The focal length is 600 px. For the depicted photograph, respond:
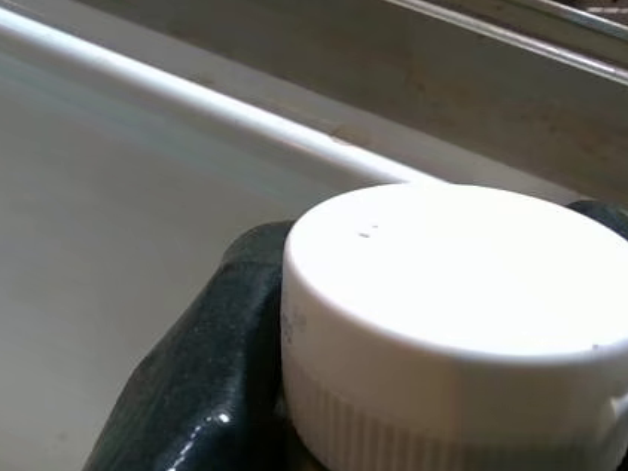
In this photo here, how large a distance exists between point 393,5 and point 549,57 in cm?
4.6

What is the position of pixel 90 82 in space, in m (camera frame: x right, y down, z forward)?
(-0.058, -0.040, 0.163)

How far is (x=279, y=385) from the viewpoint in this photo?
6.7 cm

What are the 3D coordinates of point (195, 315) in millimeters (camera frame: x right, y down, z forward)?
(-13, 9, 70)

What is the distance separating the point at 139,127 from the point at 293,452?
0.115 meters

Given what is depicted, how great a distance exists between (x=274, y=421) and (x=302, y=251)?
18 millimetres

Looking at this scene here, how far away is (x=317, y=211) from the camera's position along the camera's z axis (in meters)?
0.069

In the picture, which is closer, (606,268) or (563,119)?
(606,268)

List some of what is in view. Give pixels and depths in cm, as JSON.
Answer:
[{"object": "upright bottle", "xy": [469, 340], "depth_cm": 5.3}]

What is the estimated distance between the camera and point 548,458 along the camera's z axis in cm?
5.5

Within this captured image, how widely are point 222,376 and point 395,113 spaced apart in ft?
0.425

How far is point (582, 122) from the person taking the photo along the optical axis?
6.14 inches

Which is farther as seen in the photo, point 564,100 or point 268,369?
point 564,100

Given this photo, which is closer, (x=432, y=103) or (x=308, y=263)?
(x=308, y=263)

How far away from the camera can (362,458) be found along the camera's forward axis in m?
0.058

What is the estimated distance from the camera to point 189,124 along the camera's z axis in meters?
0.155

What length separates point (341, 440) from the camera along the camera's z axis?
0.059 m

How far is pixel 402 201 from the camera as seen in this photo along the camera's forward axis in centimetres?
7.3
